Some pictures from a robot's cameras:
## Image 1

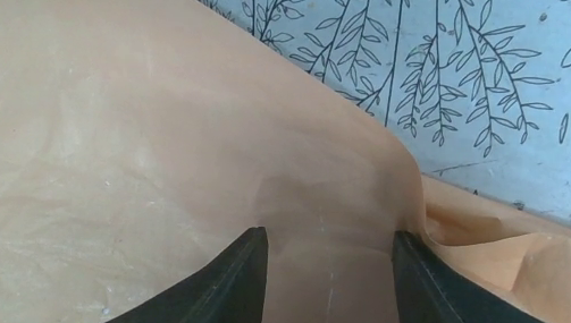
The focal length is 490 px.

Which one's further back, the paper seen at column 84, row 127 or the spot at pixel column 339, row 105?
Of the paper seen at column 84, row 127 and the spot at pixel column 339, row 105, the more remote from the camera is the paper seen at column 84, row 127.
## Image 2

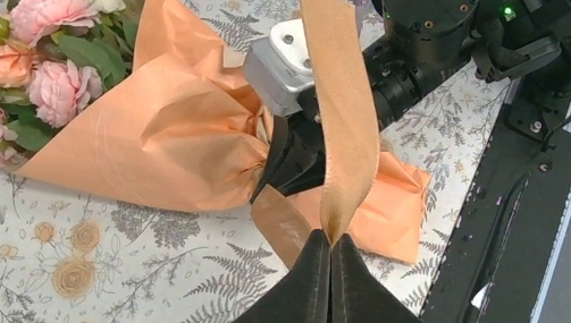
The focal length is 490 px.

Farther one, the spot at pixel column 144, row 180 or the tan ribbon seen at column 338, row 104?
Seen from the camera, of the spot at pixel column 144, row 180 and the tan ribbon seen at column 338, row 104 the further one is the spot at pixel column 144, row 180.
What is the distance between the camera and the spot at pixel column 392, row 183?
The image puts the spot at pixel column 392, row 183 at a depth of 52.2cm.
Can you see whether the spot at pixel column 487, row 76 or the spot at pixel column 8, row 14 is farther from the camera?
Out of the spot at pixel column 487, row 76 and the spot at pixel column 8, row 14, the one further from the camera is the spot at pixel column 8, row 14.
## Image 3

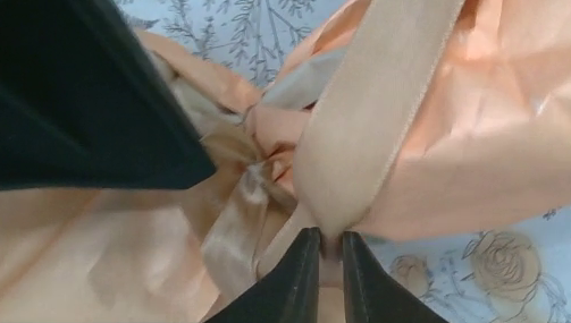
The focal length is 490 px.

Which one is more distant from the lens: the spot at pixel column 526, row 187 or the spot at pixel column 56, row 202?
Comparing the spot at pixel column 56, row 202 and the spot at pixel column 526, row 187, the more distant object is the spot at pixel column 56, row 202.
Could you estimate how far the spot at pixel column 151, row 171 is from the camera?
Relative to the camera, the spot at pixel column 151, row 171 sits at a depth of 13.7cm.
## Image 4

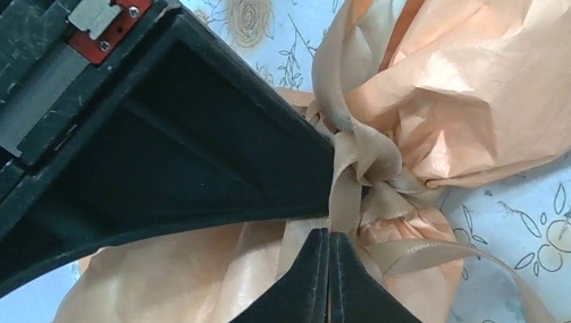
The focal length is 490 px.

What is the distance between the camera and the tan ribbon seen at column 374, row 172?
The camera sees the tan ribbon seen at column 374, row 172 at a depth of 15.0cm.
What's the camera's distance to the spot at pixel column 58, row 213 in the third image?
Measured from the camera, the spot at pixel column 58, row 213 in the third image is 19.1cm away.
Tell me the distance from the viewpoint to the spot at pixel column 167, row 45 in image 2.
The spot at pixel column 167, row 45 in image 2 lies at roughly 51.9cm from the camera.
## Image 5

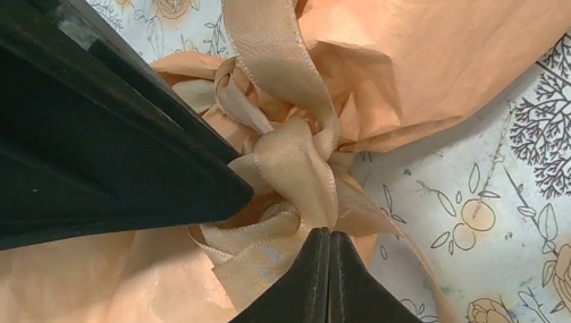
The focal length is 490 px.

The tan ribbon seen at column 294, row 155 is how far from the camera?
The distance between the camera and the tan ribbon seen at column 294, row 155 comes out to 13.6cm.
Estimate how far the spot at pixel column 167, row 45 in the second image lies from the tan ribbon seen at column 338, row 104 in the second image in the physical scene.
The estimated distance from the spot at pixel column 167, row 45 in the second image to the tan ribbon seen at column 338, row 104 in the second image is 42.1cm.
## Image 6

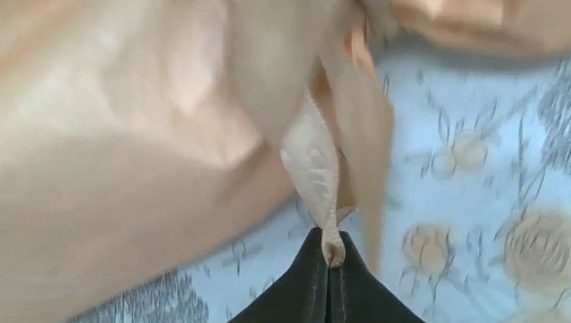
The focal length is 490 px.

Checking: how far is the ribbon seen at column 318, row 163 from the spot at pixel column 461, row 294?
A straight line from the ribbon seen at column 318, row 163 to the spot at pixel column 461, row 294 would be 8.1cm long.
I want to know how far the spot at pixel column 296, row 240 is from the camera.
Seen from the camera, the spot at pixel column 296, row 240 lies at a depth of 19.6cm.
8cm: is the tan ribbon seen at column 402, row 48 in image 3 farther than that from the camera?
yes
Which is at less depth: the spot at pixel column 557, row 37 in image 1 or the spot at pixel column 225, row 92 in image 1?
Looking at the spot at pixel column 557, row 37 in image 1 and the spot at pixel column 225, row 92 in image 1, the camera sits closer to the spot at pixel column 557, row 37 in image 1.
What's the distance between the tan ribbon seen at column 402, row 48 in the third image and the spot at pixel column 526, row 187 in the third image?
The real-world distance between the tan ribbon seen at column 402, row 48 in the third image and the spot at pixel column 526, row 187 in the third image is approximately 5.2cm.
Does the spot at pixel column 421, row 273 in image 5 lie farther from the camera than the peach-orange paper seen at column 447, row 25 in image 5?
yes
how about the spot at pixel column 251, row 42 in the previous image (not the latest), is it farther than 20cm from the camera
no
